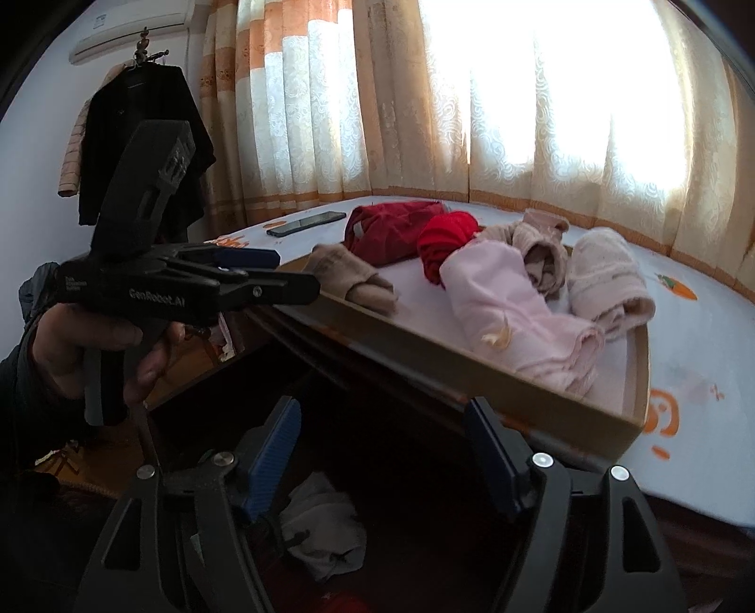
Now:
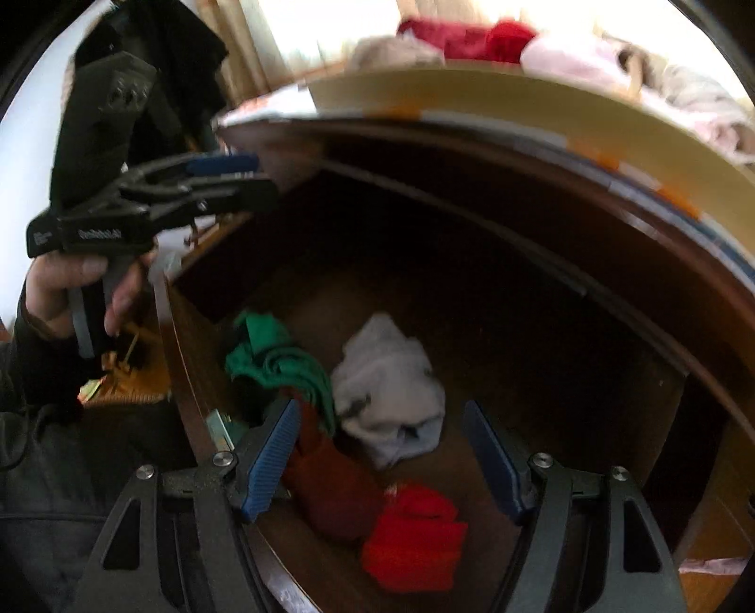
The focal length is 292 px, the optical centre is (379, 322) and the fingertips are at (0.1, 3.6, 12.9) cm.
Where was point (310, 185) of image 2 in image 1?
[262, 352]
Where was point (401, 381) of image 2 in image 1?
[331, 522]
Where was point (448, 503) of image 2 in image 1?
[366, 608]
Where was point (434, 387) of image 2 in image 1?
[357, 528]
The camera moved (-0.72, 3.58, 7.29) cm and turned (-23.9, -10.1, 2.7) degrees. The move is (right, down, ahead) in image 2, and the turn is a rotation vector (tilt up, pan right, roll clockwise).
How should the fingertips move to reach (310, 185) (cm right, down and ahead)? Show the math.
In image 1: (262, 352)
Lens distortion: too large to triangulate
Depth ≈ 27.6 cm
Right of the camera ≈ -7.2 cm
Down from the camera ≈ -14.4 cm
Offset = (right, down, depth) - fingertips = (-7.2, -14.4, 27.6) - (0.1, 3.6, 12.9) = (-7.3, -18.0, 14.7) cm
Would the fingertips close on that exact spot? no
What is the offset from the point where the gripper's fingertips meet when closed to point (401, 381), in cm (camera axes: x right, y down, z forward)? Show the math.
In image 1: (331, 522)
Lens distortion: too large to triangulate
Depth ≈ 18.4 cm
Right of the camera = (x - centre x) * depth / focal length = (401 - 379) * 18.4 / 292 = 1.4 cm
Down from the camera = (y - centre y) * depth / focal length = (381 - 322) * 18.4 / 292 = 3.7 cm
Offset = (right, down, depth) - fingertips = (1.4, 3.7, 18.4) - (0.1, 3.6, 12.9) = (1.3, 0.1, 5.5) cm
Would the fingertips close on that exact spot? no
